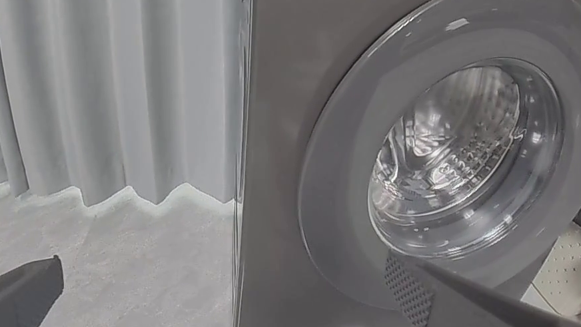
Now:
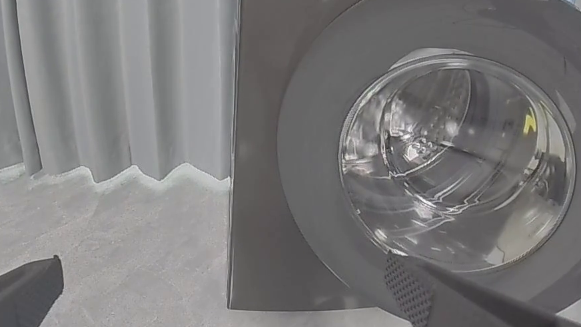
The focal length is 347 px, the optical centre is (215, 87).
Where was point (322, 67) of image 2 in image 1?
[361, 102]
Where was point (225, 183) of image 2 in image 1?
[229, 206]
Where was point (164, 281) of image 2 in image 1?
[161, 326]
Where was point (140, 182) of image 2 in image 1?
[135, 205]
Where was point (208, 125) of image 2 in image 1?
[211, 144]
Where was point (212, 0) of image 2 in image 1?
[215, 4]
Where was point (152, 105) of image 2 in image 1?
[147, 123]
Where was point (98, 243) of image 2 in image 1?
[88, 278]
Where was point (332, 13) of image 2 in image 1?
[373, 29]
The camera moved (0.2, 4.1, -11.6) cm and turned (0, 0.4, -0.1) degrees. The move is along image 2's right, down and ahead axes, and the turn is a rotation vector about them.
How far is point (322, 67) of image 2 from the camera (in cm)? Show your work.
In image 1: (361, 102)
Lens distortion: too large to triangulate
Depth by eye ~ 44.8 cm
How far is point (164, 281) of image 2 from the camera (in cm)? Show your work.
In image 1: (161, 326)
Lens distortion: too large to triangulate
Depth by eye ~ 75.4 cm
